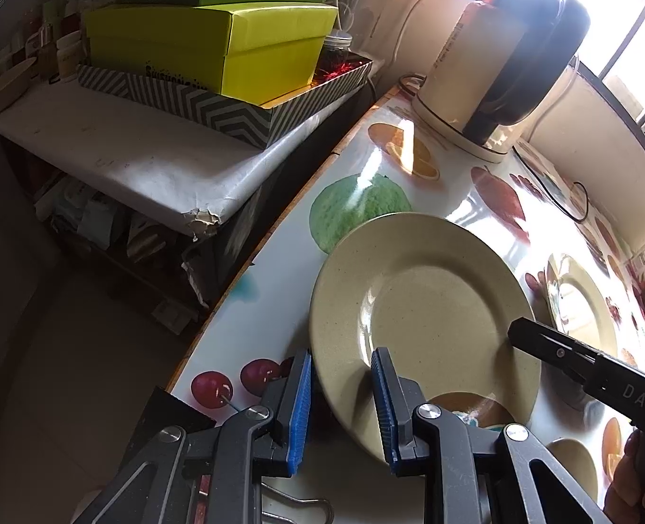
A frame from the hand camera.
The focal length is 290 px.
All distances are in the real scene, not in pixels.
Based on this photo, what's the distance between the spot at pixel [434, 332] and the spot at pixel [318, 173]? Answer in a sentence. I'd say 133 mm.
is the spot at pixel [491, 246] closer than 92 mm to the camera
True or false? False.
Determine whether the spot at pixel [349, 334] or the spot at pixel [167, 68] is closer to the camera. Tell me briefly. the spot at pixel [349, 334]
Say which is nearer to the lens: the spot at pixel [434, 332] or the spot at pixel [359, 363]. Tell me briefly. Looks like the spot at pixel [359, 363].
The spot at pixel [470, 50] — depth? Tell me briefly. Depth: 220 mm.
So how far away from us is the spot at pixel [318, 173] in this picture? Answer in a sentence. That's 203 mm.
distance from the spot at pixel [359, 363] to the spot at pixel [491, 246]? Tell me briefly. Looks like 164 mm.
